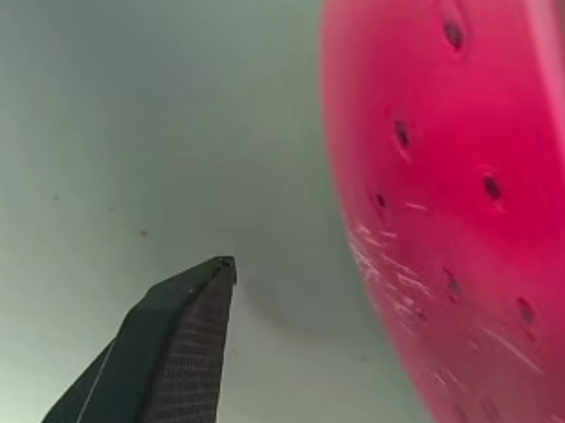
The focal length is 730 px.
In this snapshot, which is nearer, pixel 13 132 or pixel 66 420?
pixel 66 420

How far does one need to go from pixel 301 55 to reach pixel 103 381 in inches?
2.54

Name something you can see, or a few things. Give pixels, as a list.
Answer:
- watermelon wedge (454, 193)

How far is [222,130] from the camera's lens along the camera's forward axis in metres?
0.132

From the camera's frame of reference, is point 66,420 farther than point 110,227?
No

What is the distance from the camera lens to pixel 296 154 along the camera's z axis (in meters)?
0.134

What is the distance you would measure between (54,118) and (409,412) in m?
0.091

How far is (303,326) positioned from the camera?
0.479 ft

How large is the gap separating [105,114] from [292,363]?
0.061 m

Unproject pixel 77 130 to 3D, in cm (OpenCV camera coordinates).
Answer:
(-3.5, -1.4, 13.2)

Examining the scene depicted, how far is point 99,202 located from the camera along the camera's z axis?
13.7cm

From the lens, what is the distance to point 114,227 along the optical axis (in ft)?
0.455

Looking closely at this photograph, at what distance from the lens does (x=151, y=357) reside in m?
0.096

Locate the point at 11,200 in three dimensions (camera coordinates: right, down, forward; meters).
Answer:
(-0.048, -0.002, 0.137)

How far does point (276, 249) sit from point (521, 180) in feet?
0.224

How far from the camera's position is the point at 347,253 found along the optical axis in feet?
0.460

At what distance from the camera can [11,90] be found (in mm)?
130
